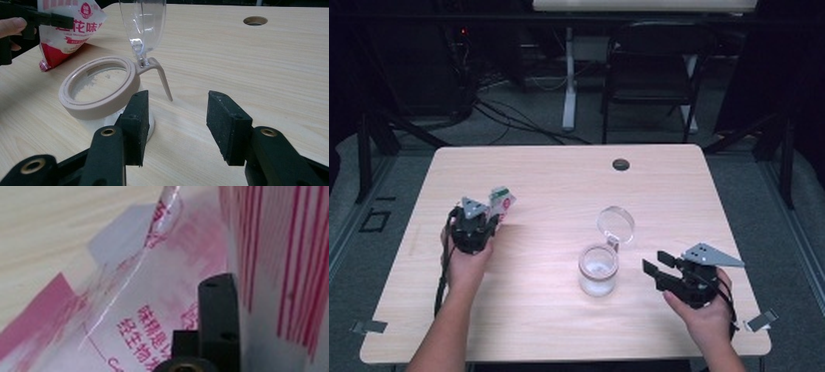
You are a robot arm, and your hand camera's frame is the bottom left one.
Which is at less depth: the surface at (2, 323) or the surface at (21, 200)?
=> surface at (2, 323)
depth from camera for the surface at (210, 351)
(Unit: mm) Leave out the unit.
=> 86
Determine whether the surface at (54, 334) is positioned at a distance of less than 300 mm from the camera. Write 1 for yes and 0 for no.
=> 1
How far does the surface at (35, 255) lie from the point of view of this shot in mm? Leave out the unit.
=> 241
